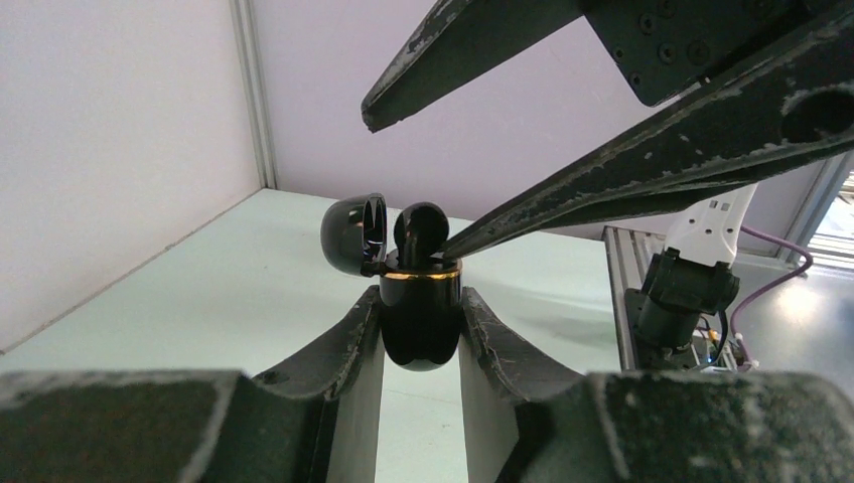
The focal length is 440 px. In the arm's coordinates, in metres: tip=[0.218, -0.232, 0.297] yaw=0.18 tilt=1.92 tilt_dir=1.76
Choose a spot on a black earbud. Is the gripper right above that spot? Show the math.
Black earbud: pixel (421, 226)
Spot straight below the gripper: (425, 297)
Error right in the image ≈ 0.000 m
Error up in the image ≈ -0.019 m (as if seen from straight overhead; perspective puts the point's pixel above the landing spot)
Image right, in the arm's axes = (cos(yaw), sin(yaw)) = (cos(0.18), sin(0.18)) = (0.984, 0.179)
Image up, in the arm's axes = (-sin(yaw), cos(yaw)) = (-0.179, 0.984)
Move = error right × image right + error up × image up = 0.000 × (0.984, 0.179) + (-0.019) × (-0.179, 0.984) = (0.003, -0.019) m
Target = tip + move = (0.218, -0.232) + (0.003, -0.019) = (0.221, -0.251) m
Distance to move = √(0.003² + (-0.019)²) = 0.019 m
Lined up (within 0.02 m)? 0.019 < 0.02, so yes
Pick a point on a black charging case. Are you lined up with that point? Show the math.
Black charging case: pixel (421, 327)
Spot straight below the gripper: (425, 297)
Error right in the image ≈ -0.001 m
Error up in the image ≈ -0.033 m
Image right, in the arm's axes = (cos(yaw), sin(yaw)) = (cos(0.18), sin(0.18)) = (0.984, 0.179)
Image up, in the arm's axes = (-sin(yaw), cos(yaw)) = (-0.179, 0.984)
Move = error right × image right + error up × image up = -0.001 × (0.984, 0.179) + (-0.033) × (-0.179, 0.984) = (0.005, -0.033) m
Target = tip + move = (0.218, -0.232) + (0.005, -0.033) = (0.223, -0.265) m
Distance to move = √(0.005² + (-0.033)²) = 0.033 m
Lined up (within 0.02 m)? 0.033 ≥ 0.02, so no
